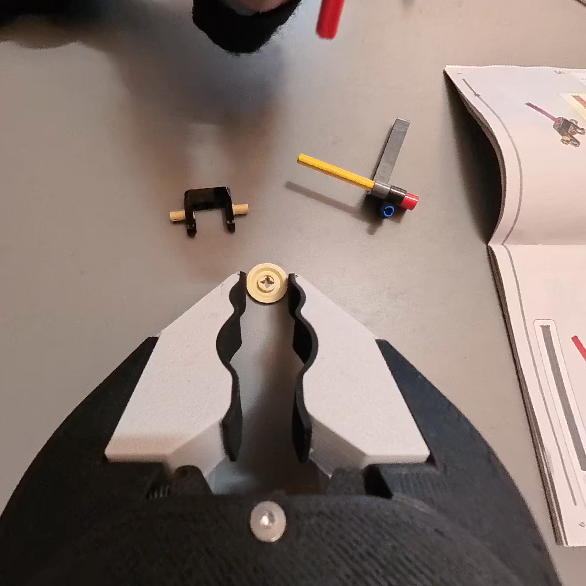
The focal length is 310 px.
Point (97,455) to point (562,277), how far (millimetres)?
214 millimetres
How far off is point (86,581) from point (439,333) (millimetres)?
156 millimetres
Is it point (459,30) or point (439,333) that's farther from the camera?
point (459,30)
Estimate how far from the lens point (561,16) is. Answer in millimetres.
243 millimetres
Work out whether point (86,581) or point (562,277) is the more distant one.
point (562,277)
